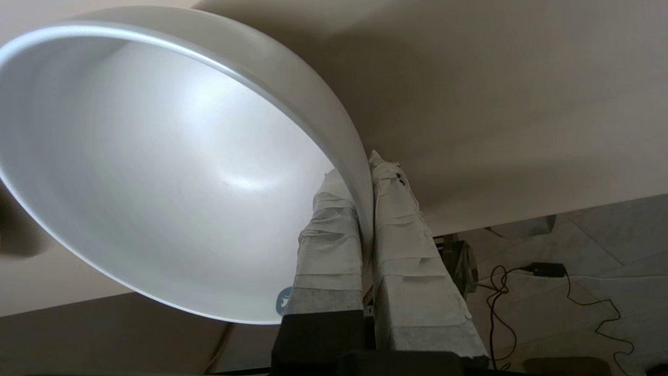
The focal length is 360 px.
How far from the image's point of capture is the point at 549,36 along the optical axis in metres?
0.111

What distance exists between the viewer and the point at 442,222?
0.563 ft

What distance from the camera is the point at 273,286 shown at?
175 millimetres

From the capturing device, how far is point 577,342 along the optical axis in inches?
68.21

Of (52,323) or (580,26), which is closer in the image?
(580,26)

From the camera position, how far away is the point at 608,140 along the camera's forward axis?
12.8 cm

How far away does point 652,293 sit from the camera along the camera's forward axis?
142.0cm

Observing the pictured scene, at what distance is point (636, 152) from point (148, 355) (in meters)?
1.240

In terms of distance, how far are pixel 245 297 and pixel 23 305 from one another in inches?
14.63

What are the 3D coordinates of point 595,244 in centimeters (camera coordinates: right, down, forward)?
(98.3, 21.3, 133.0)

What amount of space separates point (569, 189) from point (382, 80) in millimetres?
88

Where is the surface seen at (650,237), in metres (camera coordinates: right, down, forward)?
(1.123, 0.178, 1.254)

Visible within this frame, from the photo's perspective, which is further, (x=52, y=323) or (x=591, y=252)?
(x=591, y=252)

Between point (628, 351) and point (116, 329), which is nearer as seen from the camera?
point (116, 329)

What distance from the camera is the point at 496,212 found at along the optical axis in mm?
160

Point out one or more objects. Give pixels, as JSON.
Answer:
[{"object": "dish", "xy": [160, 173]}]

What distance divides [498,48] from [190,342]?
1.298 meters

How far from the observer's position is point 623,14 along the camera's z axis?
0.338 feet
